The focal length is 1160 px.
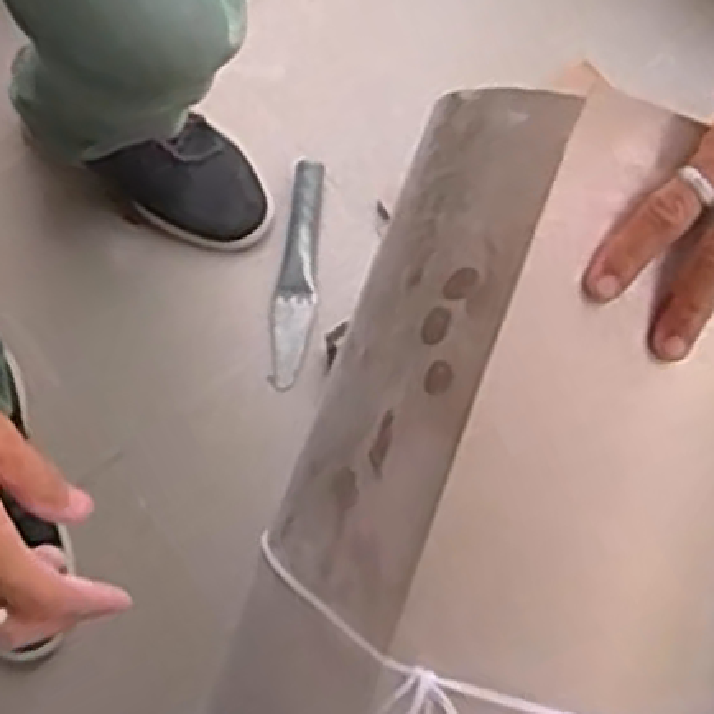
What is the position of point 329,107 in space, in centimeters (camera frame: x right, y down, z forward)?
(-2.6, -23.7, 109.0)

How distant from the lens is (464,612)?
517 mm

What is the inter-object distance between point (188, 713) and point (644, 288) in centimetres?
54.3

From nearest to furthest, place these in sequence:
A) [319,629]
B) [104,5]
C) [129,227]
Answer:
[104,5] → [319,629] → [129,227]

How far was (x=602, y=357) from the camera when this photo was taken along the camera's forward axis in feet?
1.677

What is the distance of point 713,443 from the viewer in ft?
1.718

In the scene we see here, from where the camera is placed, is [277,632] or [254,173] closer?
[277,632]

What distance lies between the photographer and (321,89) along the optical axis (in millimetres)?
1101

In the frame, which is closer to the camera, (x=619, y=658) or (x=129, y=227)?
(x=619, y=658)

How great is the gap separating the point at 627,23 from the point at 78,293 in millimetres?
570

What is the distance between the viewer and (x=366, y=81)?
3.628 feet

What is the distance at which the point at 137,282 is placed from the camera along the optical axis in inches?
39.61

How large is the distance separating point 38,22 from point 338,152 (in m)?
0.470

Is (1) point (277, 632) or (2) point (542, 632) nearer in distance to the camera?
(2) point (542, 632)

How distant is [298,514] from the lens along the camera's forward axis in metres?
0.595

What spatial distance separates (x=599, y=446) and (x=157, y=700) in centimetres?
50.7

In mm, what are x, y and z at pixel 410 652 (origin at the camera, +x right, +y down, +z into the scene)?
(23, 127, 516)

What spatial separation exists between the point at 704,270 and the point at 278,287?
1.840ft

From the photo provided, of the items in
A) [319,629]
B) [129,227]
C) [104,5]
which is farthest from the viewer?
[129,227]

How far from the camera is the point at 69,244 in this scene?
3.334 feet

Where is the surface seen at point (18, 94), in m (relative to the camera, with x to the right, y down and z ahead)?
(-0.272, -0.211, 0.910)

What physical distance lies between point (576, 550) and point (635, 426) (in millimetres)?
59

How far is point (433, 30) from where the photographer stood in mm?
1123
